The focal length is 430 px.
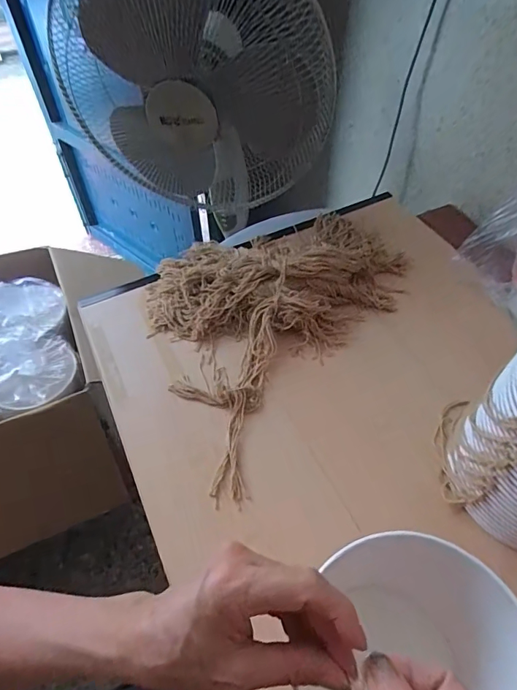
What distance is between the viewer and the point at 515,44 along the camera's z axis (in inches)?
24.85

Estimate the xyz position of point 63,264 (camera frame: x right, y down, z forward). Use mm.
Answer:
(-499, -204, 1111)

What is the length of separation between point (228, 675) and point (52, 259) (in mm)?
986

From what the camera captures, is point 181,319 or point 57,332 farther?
point 57,332

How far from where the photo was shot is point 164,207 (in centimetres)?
132.6

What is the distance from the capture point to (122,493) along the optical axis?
782mm

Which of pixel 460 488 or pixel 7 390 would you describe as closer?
pixel 460 488

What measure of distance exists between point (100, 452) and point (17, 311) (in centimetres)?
35.2

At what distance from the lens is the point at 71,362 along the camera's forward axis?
32.32 inches

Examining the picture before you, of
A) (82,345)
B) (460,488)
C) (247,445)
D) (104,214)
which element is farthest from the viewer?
(104,214)

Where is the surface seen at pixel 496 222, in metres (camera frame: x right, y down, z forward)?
(0.330, -0.170, 0.604)

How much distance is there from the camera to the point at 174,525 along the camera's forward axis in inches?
22.88

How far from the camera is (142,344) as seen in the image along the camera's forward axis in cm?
61.3

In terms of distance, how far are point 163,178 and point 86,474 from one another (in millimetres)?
550

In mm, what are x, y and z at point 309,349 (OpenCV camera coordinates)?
(70, 6, 588)

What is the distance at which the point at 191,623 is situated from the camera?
248mm

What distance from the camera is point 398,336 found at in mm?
604

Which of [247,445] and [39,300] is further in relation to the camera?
[39,300]

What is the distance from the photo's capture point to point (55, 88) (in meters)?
1.134

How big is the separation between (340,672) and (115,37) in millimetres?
1021

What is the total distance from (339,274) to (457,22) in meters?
0.471

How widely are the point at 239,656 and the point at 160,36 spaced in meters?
0.973

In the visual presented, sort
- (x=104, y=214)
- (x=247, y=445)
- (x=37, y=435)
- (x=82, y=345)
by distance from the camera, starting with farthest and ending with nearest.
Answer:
(x=104, y=214), (x=82, y=345), (x=37, y=435), (x=247, y=445)
